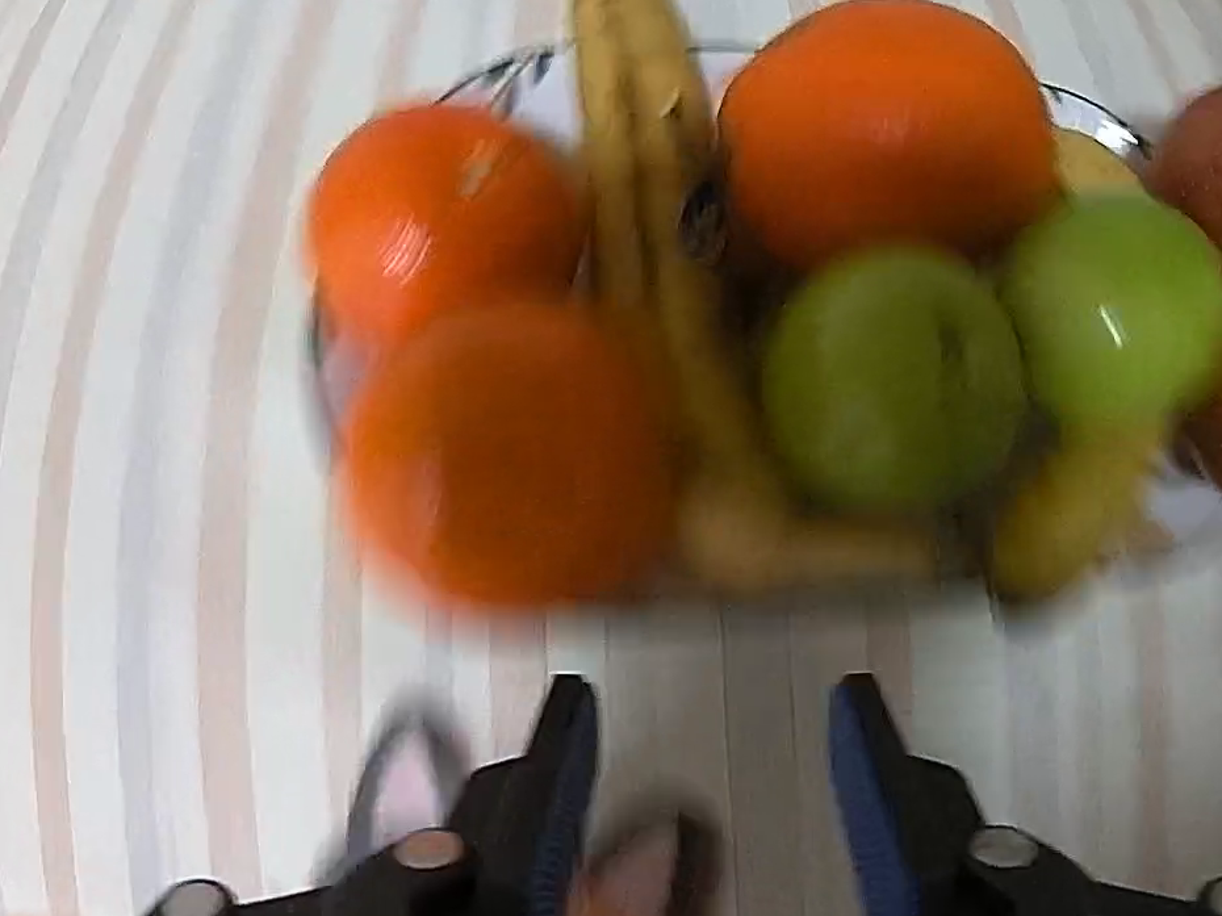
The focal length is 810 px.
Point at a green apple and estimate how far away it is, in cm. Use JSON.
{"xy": [895, 402], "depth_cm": 14.8}
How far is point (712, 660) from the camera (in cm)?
20.2
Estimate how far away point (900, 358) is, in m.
0.146
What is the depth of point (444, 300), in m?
0.159
